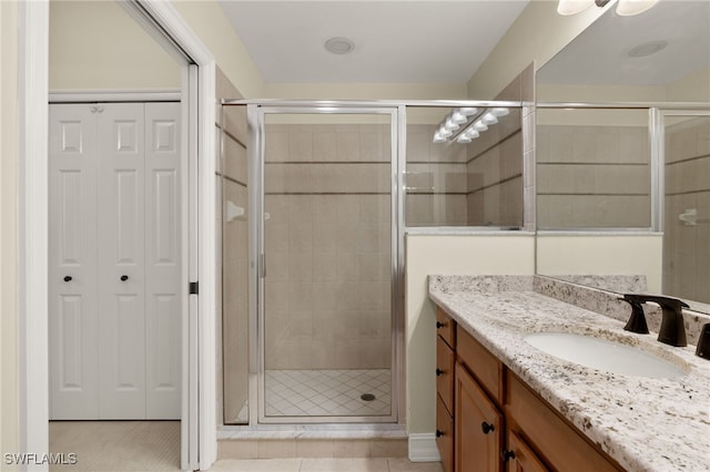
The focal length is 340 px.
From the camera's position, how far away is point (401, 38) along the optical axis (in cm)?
223

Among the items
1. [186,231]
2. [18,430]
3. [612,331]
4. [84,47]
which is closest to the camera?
[18,430]

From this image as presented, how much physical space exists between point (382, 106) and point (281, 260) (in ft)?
3.69

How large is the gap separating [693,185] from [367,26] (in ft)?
6.05

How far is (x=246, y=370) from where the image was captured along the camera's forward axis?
78.7 inches

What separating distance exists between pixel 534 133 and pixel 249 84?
192 centimetres

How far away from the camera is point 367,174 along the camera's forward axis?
219cm

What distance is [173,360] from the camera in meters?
2.15

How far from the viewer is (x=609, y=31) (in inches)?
52.9

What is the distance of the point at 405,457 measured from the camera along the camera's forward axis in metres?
1.83

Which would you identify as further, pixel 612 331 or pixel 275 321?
pixel 275 321

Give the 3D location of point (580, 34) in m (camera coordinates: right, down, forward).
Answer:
(0.99, -0.88, 1.47)

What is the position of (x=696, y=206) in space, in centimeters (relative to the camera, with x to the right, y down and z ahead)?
(101, -9, 100)

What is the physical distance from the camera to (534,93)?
71.3 inches

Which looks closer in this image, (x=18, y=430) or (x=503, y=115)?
(x=18, y=430)

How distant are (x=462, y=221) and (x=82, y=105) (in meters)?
2.47

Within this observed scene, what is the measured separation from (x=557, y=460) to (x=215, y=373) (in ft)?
5.25

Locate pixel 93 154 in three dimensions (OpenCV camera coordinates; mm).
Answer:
(-1648, -514, 2125)

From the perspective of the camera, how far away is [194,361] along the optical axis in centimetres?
171

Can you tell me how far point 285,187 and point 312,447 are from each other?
5.01 feet

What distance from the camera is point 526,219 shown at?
192 cm

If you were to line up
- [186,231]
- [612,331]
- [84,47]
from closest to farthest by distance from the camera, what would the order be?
[612,331] < [186,231] < [84,47]

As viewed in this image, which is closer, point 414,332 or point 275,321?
point 414,332
